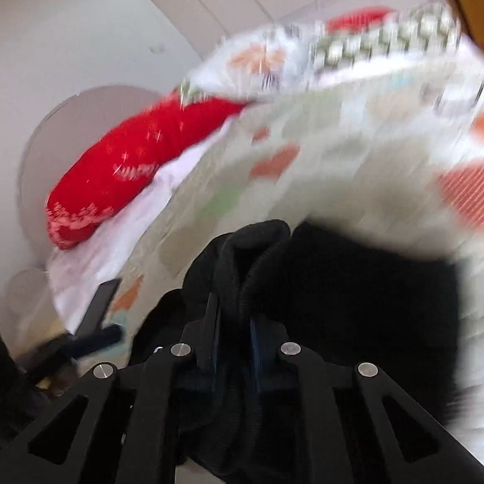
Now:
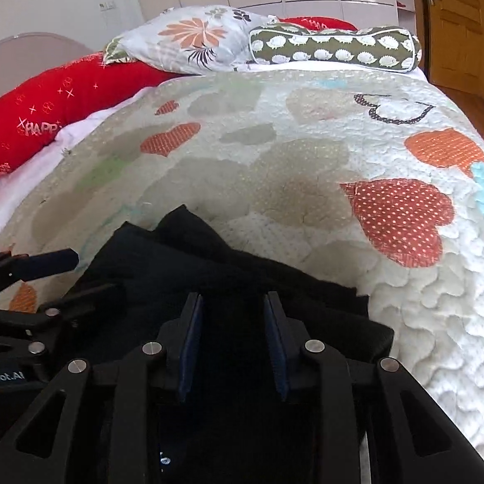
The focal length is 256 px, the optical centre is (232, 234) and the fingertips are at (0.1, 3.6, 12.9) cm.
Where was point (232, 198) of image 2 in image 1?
[346, 206]
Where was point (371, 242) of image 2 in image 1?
[461, 220]
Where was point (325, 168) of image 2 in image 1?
[415, 165]
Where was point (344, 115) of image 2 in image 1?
[417, 110]
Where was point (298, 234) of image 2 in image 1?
[404, 226]
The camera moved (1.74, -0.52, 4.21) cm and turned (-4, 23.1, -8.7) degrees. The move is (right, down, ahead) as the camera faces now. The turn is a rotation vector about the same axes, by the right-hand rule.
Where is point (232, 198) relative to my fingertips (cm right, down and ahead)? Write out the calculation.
In image 1: (346, 206)
Lens distortion: too large to triangulate
Depth by eye ≈ 21.2 cm
Right of the camera = (x − centre x) × depth ÷ focal length = (232 − 232) × 21.2 ÷ 256 = 0.0 cm
Down from the camera = (y − centre y) × depth ÷ focal length = (198 − 234) × 21.2 ÷ 256 = -3.0 cm
From the fingertips = (right, down, depth) − fingertips = (0.0, -3.0, 21.2) − (0.1, 3.6, 12.9) = (-0.1, -6.6, 8.3) cm
Between the fingers? no
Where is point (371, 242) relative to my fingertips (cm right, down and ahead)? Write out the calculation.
In image 1: (461, 220)
Lens distortion: too large to triangulate
Depth by eye ≈ 14.9 cm
Right of the camera ≈ 9.1 cm
Down from the camera ≈ 0.5 cm
From the fingertips = (right, down, depth) − fingertips = (9.1, 0.5, 14.9) − (0.1, 3.6, 12.9) = (9.0, -3.1, 2.0) cm
Between the fingers? no
